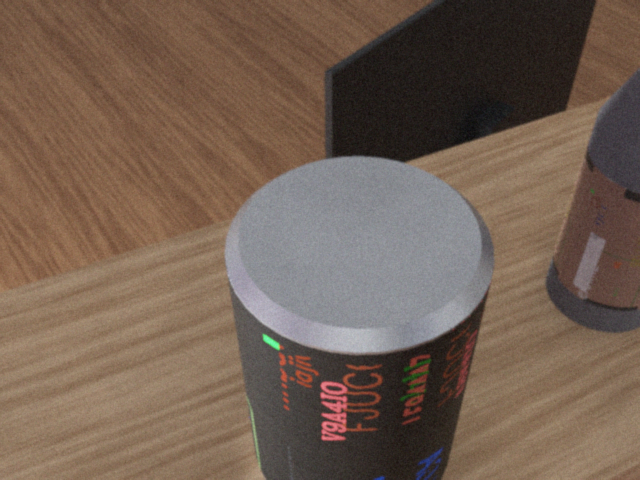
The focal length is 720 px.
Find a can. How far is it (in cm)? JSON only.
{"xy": [357, 318], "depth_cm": 17.5}
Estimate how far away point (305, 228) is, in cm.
19.7
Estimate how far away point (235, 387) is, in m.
0.290
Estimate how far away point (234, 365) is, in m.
0.297
